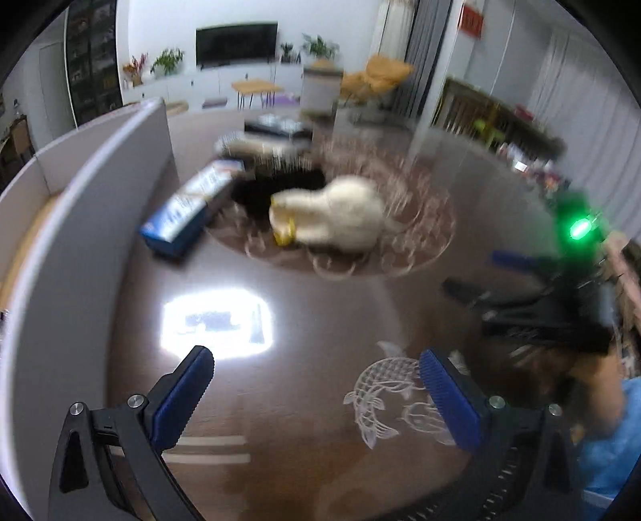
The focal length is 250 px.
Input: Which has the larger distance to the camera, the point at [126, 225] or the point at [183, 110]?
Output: Between the point at [126, 225] and the point at [183, 110], the greater distance from the camera belongs to the point at [183, 110].
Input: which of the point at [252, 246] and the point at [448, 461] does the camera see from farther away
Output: From the camera's viewpoint, the farther of the point at [252, 246] and the point at [448, 461] is the point at [252, 246].
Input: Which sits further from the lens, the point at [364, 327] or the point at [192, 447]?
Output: Checking the point at [192, 447] against the point at [364, 327], the farther from the camera turns out to be the point at [364, 327].
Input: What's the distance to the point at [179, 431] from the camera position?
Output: The camera depth at the point at [179, 431] is 6.6 cm.
